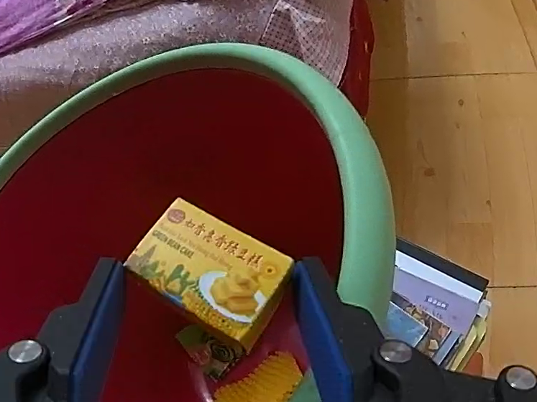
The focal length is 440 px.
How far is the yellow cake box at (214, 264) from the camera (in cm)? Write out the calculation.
Physical size ≈ 2.6 cm
Edge pixels: (185, 310), (238, 229)
Size in the image = sqrt((238 - 185)^2 + (310 - 229)^2) = 97 px
Distance = focal length * physical size / size in the image = 440 * 2.6 / 97 = 11.8 cm
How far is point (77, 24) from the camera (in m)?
0.690
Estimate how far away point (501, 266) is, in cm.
58.5
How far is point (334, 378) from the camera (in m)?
0.077
